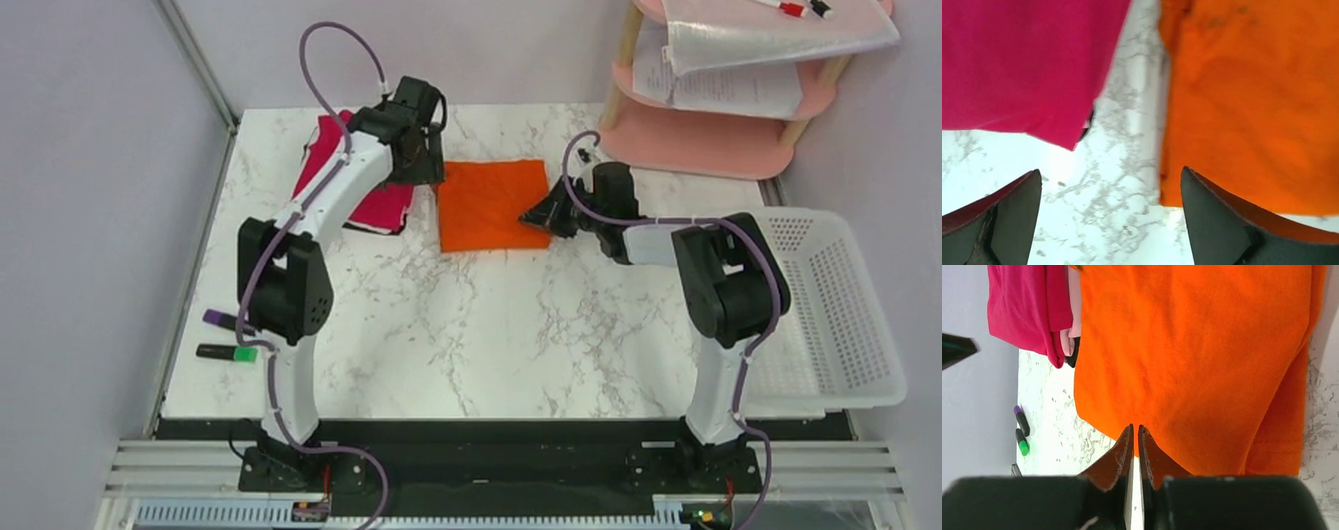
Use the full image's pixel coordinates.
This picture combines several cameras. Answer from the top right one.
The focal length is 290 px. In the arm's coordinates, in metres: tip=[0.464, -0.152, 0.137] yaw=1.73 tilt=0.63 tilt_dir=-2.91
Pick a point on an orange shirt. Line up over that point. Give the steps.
Orange shirt: pixel (1247, 95)
Spot straight below the gripper: (1119, 126)
Gap right in the picture ≈ 0.107 m
Gap up in the picture ≈ 0.033 m
Picture right, in the arm's axes = (cos(yaw), sin(yaw)) = (cos(1.73), sin(1.73)) = (-0.159, 0.987)
Picture up, in the arm's axes = (-sin(yaw), cos(yaw)) = (-0.987, -0.159)
Move = gap right × picture right + gap up × picture up = 0.107 × (-0.159, 0.987) + 0.033 × (-0.987, -0.159) = (-0.050, 0.100) m
Goal = tip + move = (0.464, -0.152) + (-0.050, 0.100) = (0.414, -0.052) m
Distance to move = √((-0.050)² + 0.100²) = 0.112 m
Lined up before the move (within 0.02 m)? 0.112 ≥ 0.02, so no
